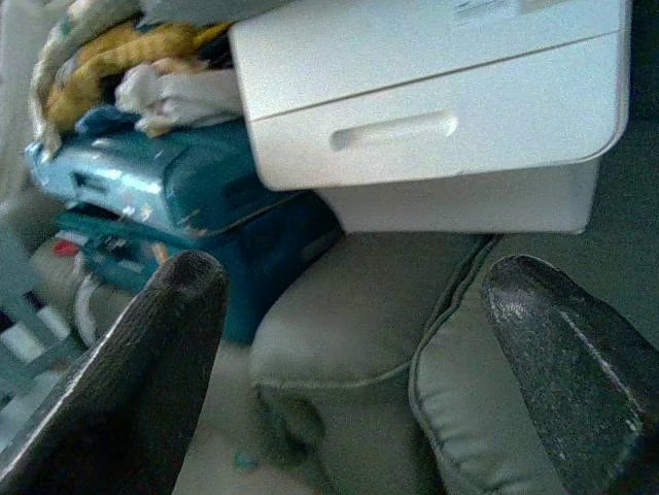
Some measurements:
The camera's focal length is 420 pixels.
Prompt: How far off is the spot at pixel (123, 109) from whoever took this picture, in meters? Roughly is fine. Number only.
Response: 0.55

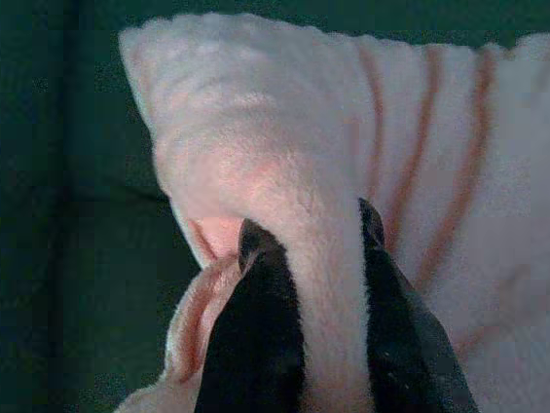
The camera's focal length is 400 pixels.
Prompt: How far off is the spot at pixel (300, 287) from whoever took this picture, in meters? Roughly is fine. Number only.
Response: 0.06

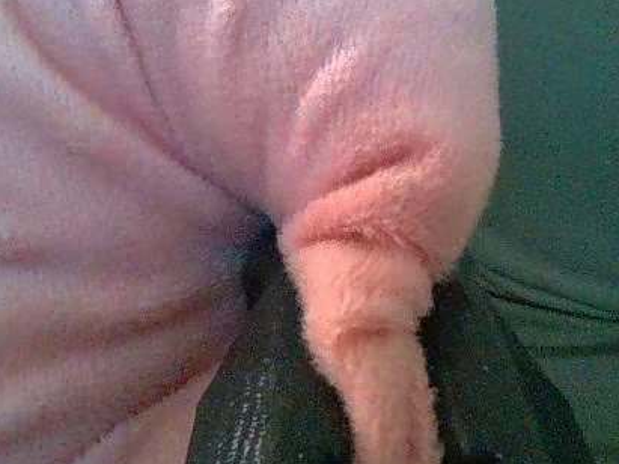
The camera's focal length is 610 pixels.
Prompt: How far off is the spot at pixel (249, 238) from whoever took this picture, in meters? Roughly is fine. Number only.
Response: 0.10

